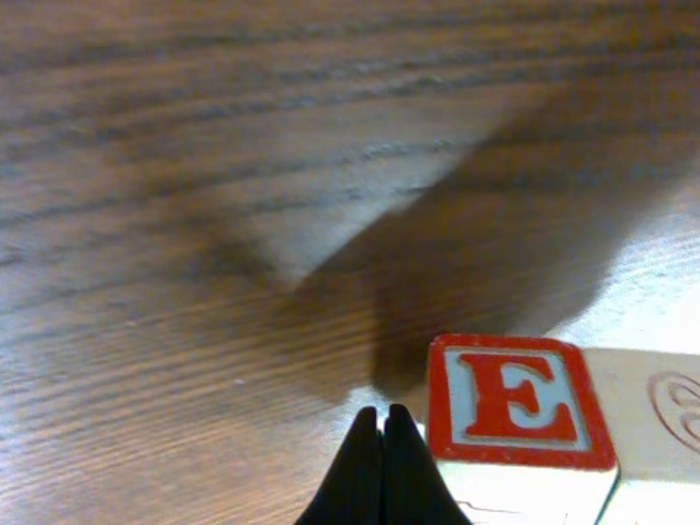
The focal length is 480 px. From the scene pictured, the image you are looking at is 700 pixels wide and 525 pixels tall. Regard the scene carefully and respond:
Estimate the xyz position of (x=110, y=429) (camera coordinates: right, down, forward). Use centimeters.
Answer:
(-4.2, 2.9, 8.5)

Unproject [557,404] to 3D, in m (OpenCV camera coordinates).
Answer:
(0.036, 0.025, 0.078)

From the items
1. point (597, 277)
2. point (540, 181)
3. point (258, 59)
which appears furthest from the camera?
point (597, 277)

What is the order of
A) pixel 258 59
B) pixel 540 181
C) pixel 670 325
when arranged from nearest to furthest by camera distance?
pixel 258 59 → pixel 540 181 → pixel 670 325

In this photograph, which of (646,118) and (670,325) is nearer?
(646,118)

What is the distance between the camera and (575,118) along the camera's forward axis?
83mm

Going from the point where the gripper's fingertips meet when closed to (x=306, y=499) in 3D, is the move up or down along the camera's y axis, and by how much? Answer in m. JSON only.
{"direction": "down", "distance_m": 0.023}

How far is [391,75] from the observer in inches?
2.73

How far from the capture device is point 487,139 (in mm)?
79

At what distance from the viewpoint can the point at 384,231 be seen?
82 millimetres

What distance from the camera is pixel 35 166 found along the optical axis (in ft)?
0.20

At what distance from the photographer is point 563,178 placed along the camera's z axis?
8.9cm

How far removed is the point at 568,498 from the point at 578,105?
68 millimetres

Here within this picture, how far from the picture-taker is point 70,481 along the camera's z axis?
0.291ft

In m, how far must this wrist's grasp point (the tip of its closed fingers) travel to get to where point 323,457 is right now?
0.02

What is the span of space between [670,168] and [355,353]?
8.0cm

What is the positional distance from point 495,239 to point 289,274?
4.1cm

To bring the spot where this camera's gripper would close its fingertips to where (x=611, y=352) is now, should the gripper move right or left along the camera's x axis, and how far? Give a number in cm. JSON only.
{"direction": "right", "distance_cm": 4.5}

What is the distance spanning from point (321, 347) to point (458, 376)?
0.087 ft

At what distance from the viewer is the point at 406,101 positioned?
72mm

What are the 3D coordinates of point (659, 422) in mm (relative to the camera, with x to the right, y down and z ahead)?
(54, 28, 77)

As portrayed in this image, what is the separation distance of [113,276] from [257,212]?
2.3 cm

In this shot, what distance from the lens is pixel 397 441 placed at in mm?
77

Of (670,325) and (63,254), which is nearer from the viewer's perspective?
(63,254)

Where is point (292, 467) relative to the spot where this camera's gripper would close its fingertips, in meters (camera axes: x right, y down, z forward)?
(-0.020, 0.012, 0.012)

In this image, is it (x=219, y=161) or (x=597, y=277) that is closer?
(x=219, y=161)

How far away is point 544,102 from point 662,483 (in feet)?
0.21
